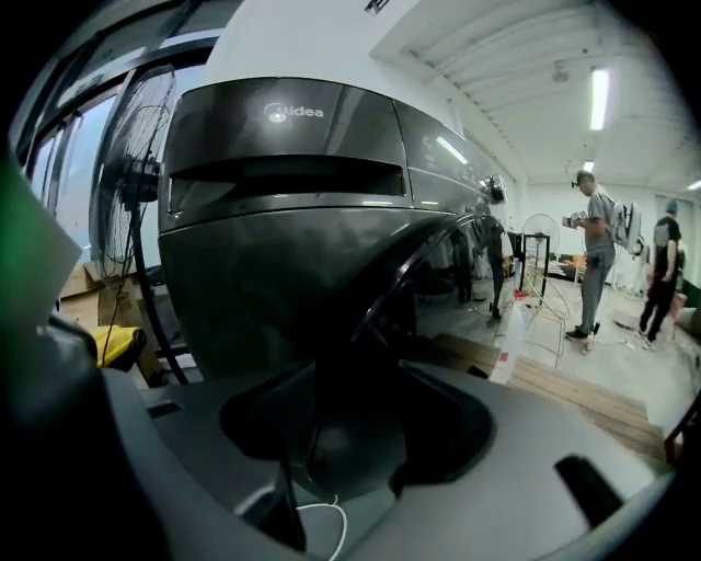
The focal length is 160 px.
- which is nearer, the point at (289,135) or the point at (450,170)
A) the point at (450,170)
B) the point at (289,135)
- B
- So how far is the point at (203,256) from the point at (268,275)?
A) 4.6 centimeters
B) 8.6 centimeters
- A
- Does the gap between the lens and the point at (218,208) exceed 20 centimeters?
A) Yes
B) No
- B
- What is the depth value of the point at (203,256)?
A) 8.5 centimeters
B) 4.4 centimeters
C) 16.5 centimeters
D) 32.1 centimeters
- A
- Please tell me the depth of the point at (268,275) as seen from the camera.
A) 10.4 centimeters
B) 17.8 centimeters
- A
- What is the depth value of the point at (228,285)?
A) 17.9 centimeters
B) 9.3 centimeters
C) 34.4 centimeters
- B
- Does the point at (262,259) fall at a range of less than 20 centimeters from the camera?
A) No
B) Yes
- B
